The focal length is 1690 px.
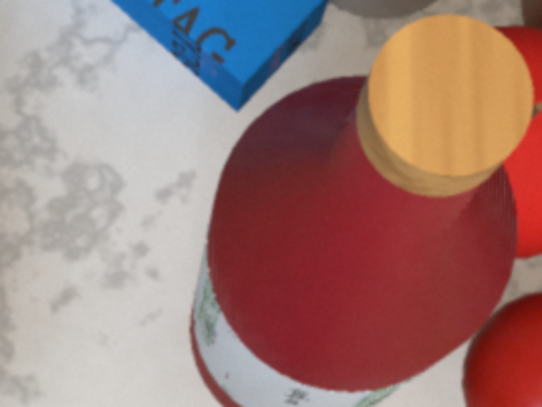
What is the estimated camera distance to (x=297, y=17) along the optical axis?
584 millimetres

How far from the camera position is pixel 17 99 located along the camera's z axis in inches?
23.96

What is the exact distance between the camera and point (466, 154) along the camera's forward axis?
0.303 m

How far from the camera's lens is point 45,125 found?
60.7 cm

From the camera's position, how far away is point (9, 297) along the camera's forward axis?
59.3cm

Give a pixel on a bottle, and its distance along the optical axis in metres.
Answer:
(361, 230), 0.359 metres

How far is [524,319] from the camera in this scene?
556 mm

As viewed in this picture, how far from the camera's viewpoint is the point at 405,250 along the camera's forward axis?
1.198 ft

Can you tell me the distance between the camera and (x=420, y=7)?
2.023ft
